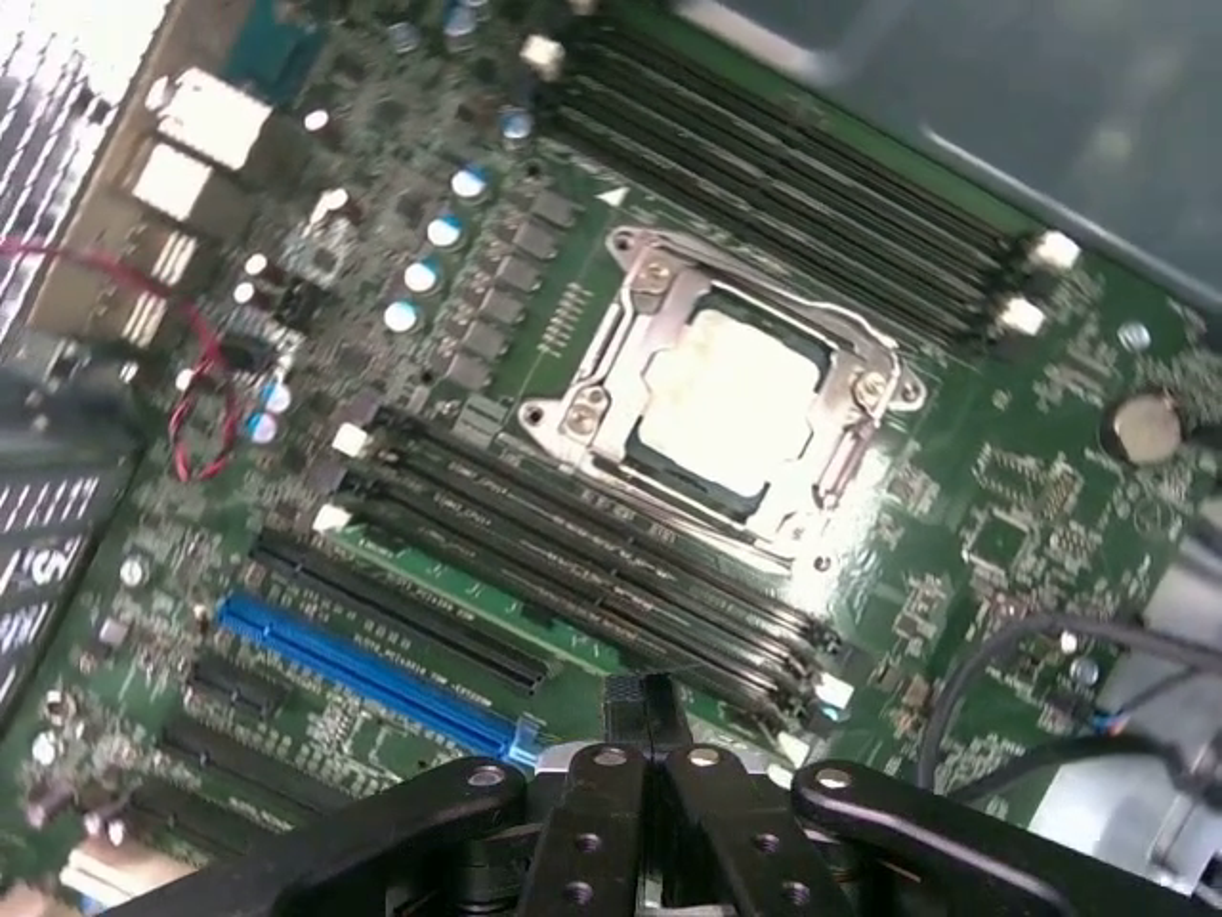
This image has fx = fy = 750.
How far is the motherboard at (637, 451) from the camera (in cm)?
22.2
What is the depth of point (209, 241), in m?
0.20
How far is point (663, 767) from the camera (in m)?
0.11
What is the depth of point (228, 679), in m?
0.21
